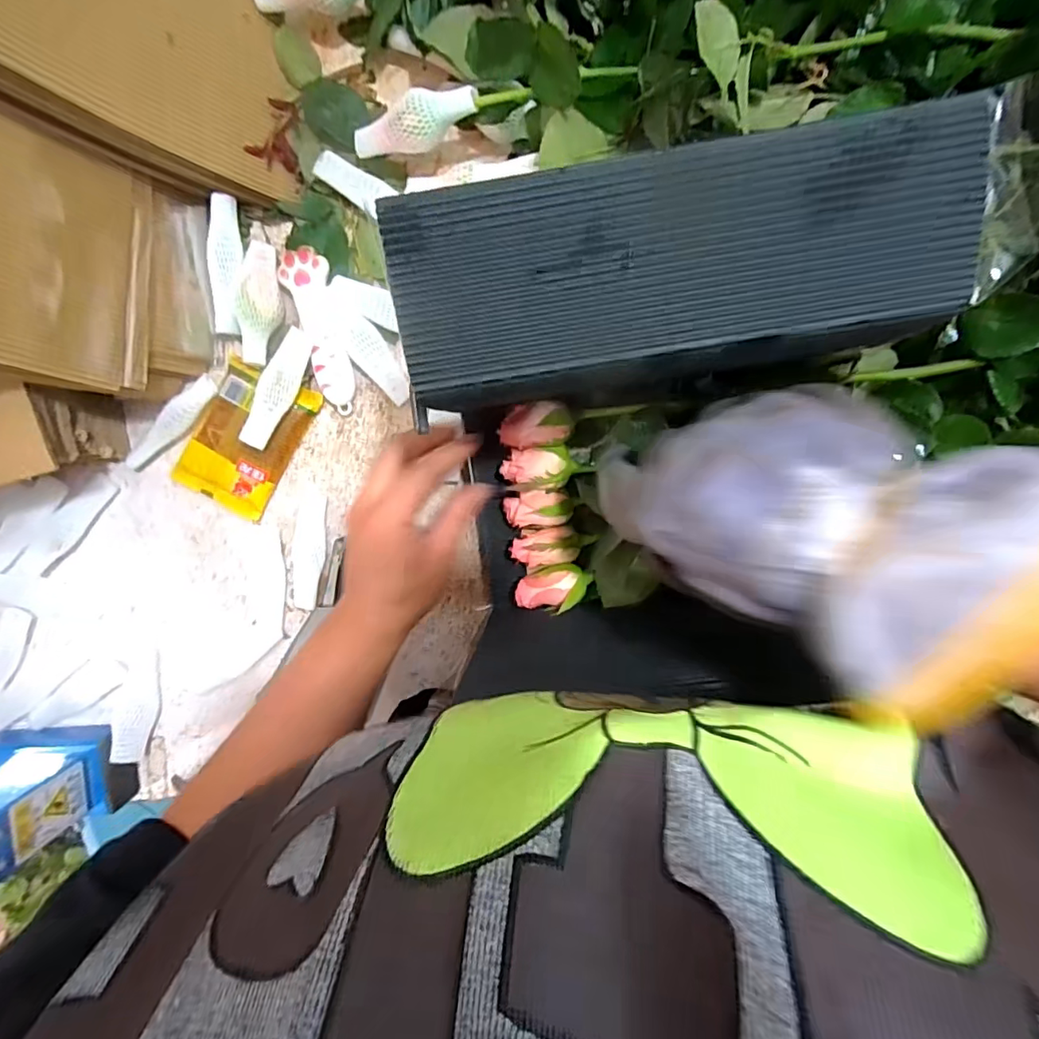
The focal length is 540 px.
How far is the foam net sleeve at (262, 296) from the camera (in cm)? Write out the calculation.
Edge pixels: (259, 240), (259, 367)
Real span ≈ 9.1 cm
Span in pixels = 367 - 240 = 127 px
Depth = focal length × real span / span in pixels = 540 × 9.1 / 127 = 38.7 cm
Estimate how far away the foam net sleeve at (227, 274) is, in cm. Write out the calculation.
Edge pixels: (225, 193), (224, 336)
Real span ≈ 10.1 cm
Span in pixels = √((225 - 224)² + (336 - 193)²) = 143 px
Depth = focal length × real span / span in pixels = 540 × 10.1 / 143 = 38.1 cm
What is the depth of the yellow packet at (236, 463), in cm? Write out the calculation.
Edge pixels: (307, 385), (236, 515)
Real span ≈ 11.2 cm
Span in pixels = √((307 - 236)² + (515 - 385)²) = 148 px
Depth = focal length × real span / span in pixels = 540 × 11.2 / 148 = 40.9 cm
